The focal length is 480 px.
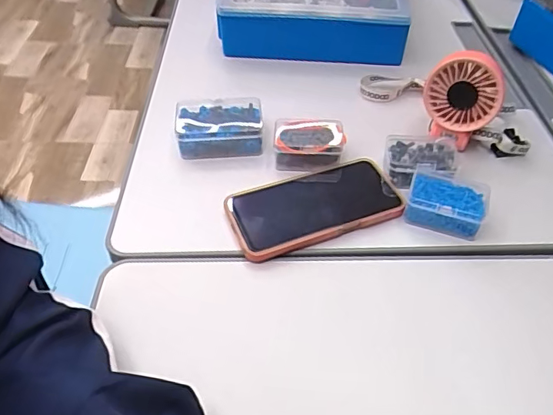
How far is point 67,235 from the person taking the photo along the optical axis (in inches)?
32.20

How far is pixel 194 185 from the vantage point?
49.7 cm

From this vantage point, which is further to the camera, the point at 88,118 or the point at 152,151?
the point at 88,118

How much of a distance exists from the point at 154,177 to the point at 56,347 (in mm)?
220

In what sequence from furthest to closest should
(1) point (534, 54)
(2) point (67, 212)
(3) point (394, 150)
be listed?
(2) point (67, 212) → (1) point (534, 54) → (3) point (394, 150)

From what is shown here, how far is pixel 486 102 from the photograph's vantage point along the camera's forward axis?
1.612ft

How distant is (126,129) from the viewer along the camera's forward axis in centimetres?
156.6

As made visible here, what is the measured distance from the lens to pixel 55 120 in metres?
1.553

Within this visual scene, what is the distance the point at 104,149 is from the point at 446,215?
4.033 ft

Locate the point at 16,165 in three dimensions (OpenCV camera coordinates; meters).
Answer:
(-0.743, -0.120, 1.415)

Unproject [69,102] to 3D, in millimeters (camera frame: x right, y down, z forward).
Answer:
(-679, -345, 1608)

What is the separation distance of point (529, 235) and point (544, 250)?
0.062ft

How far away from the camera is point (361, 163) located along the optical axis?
50.9 cm

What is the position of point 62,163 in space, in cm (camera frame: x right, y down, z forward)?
(-62.1, -12.9, 143.0)

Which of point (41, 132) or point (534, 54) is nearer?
point (534, 54)

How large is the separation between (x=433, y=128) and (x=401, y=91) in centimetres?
9.9

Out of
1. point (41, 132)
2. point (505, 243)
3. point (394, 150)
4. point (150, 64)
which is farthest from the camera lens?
point (150, 64)

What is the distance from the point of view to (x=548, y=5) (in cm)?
65.3

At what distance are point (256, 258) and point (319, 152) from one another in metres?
0.138

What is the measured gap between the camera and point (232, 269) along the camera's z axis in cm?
43.0

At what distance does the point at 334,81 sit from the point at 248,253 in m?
0.314

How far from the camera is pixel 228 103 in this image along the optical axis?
21.77 inches

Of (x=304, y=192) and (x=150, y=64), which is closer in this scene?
(x=304, y=192)
